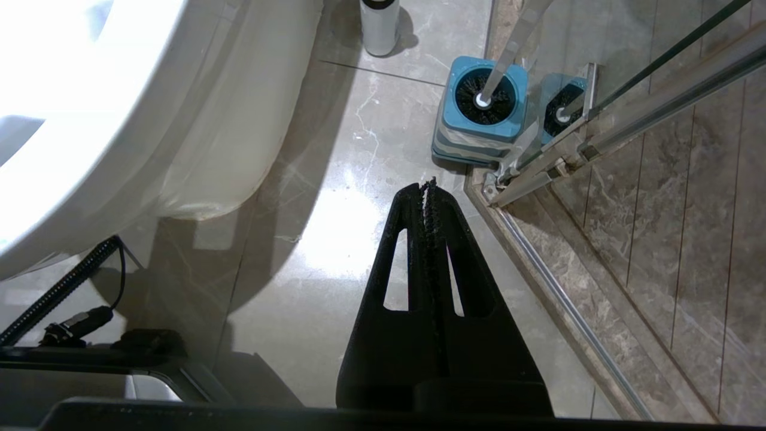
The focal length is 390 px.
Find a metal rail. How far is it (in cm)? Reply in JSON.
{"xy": [598, 137], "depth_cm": 28.3}
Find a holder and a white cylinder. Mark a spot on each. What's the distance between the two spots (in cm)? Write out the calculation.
Holder: pixel (478, 129), depth ~ 45.2 cm
White cylinder: pixel (378, 23), depth ~ 52.4 cm
Gap in the image plane ~ 19.8 cm
Depth gap = 52.4 - 45.2 = 7.2 cm
Straight-line distance = sqrt(gap in the image plane**2 + depth gap**2) = sqrt(19.8**2 + 7.2**2) = 21.1 cm
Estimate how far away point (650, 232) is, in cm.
55.6
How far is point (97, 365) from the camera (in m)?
0.34
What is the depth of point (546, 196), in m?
0.56
